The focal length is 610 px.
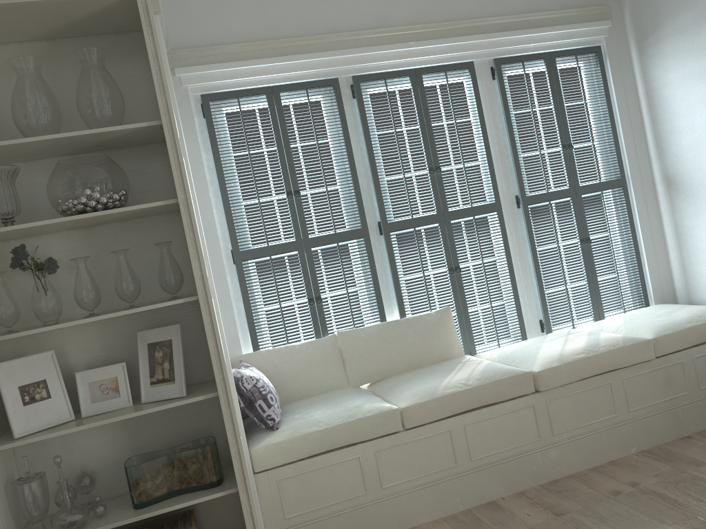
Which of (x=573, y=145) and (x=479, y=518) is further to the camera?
(x=573, y=145)

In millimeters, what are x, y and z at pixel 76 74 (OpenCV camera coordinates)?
(-1235, -853, 2734)

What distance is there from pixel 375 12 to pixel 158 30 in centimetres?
163

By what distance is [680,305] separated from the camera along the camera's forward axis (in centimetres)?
411

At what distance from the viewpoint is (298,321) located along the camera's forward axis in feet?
12.7

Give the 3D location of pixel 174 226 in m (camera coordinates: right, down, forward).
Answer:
(-0.82, -0.18, 2.82)

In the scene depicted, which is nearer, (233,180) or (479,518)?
(479,518)

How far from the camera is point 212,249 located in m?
3.66

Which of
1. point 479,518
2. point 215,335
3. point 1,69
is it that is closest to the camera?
point 215,335

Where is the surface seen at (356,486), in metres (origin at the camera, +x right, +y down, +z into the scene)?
(0.02, 1.11, 3.06)

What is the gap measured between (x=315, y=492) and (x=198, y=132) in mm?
2169

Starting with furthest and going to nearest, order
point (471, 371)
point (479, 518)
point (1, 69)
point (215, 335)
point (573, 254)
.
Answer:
point (573, 254) > point (471, 371) > point (479, 518) > point (1, 69) > point (215, 335)

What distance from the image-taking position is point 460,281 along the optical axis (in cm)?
405

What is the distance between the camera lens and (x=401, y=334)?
3.81m

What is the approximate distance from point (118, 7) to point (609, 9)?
11.4ft

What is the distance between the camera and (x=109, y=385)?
102 inches

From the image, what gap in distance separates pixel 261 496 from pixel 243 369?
65 centimetres

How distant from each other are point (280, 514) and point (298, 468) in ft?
0.77

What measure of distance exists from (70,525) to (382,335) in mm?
1989

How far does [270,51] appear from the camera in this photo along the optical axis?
3.78 meters

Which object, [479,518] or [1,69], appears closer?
[1,69]

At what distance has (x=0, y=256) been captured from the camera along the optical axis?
2.63 meters

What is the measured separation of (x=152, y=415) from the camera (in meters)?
2.78
